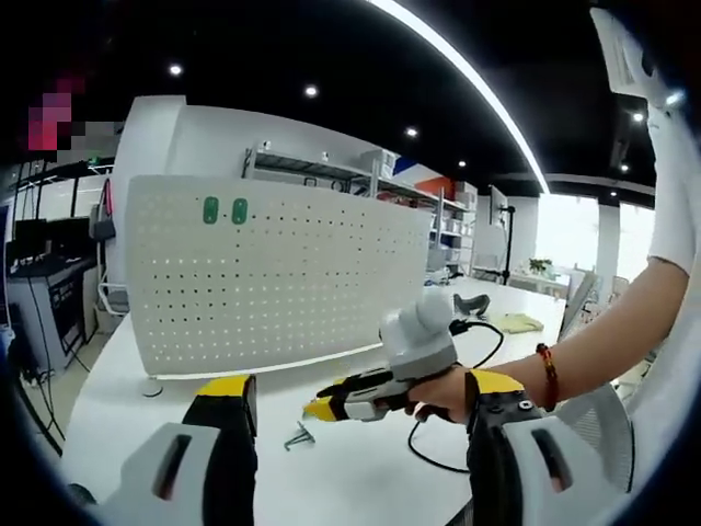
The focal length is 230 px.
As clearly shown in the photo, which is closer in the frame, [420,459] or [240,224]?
[420,459]

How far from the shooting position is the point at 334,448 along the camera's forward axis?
251mm

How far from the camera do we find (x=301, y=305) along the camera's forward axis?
0.448 meters

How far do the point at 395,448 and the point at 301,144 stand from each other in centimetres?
321.9

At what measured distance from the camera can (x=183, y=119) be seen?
5.688ft

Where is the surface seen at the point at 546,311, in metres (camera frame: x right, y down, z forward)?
(1.050, 0.243, 0.948)

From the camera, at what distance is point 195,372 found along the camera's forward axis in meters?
0.334

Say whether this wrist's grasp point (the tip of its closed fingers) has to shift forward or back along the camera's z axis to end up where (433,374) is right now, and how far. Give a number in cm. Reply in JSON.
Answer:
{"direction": "forward", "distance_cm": 7.2}

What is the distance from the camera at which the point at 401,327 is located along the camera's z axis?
0.205 m

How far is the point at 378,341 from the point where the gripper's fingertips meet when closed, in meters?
0.497

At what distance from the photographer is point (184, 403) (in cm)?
25.8

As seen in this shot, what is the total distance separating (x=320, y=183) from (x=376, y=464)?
3.162 m

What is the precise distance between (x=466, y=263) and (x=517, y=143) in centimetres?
293.6

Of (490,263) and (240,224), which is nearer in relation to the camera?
(240,224)

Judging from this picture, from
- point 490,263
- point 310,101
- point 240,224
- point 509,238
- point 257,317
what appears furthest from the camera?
point 490,263

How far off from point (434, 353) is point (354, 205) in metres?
0.365

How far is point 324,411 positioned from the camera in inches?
8.78

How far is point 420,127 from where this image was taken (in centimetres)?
325.7

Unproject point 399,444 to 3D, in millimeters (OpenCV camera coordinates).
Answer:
(63, 260, 264)

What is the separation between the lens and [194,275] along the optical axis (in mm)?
322

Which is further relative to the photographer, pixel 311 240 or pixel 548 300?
pixel 548 300

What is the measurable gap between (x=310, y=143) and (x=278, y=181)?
727 mm

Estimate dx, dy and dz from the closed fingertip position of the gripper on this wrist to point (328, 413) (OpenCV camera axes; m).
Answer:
(-0.029, 0.112, 0.097)

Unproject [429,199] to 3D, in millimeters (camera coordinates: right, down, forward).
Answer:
(1274, -1178, 3767)

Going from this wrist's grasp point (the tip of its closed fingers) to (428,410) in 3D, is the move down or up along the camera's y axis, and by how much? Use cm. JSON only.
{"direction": "down", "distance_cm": 11.0}

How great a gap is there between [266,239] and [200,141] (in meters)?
2.694

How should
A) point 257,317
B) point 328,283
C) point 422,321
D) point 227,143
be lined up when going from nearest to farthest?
point 422,321
point 257,317
point 328,283
point 227,143
